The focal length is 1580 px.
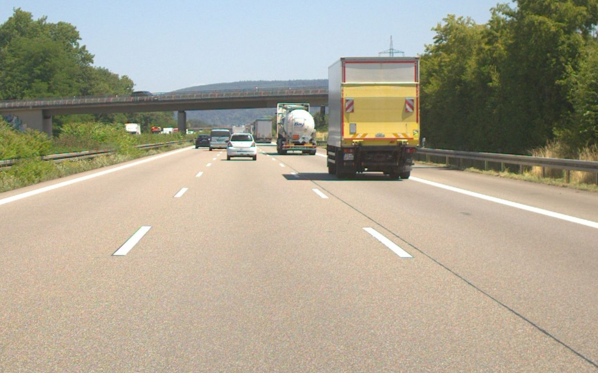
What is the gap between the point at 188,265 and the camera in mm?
17669

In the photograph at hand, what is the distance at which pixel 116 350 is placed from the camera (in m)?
10.9

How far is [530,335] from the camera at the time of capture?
12005 millimetres

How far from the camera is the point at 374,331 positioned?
1215cm

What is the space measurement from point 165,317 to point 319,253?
265 inches

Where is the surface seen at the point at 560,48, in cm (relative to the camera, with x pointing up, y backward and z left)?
(561, -6481, -1070)

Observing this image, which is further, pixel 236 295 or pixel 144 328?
pixel 236 295

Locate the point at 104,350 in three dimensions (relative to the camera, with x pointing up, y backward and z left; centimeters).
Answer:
(-113, -1090, 134)

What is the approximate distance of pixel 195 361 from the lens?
10.4 meters

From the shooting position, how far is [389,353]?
10934 millimetres

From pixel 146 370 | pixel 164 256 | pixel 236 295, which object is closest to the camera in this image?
pixel 146 370

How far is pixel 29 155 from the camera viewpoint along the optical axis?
45.5 meters

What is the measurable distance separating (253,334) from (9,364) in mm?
2259

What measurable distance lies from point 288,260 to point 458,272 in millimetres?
2319

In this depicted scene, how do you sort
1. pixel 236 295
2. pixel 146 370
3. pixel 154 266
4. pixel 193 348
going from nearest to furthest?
pixel 146 370 → pixel 193 348 → pixel 236 295 → pixel 154 266

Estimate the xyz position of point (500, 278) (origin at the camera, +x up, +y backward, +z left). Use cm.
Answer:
(-95, -1660, -210)

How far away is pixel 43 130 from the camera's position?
51.8 metres

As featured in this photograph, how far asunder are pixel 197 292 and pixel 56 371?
4965mm

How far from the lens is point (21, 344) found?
11124 millimetres

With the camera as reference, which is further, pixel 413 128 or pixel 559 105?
pixel 559 105

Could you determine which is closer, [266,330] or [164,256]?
[266,330]

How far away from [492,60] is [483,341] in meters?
69.3

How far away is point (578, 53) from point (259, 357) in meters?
55.2
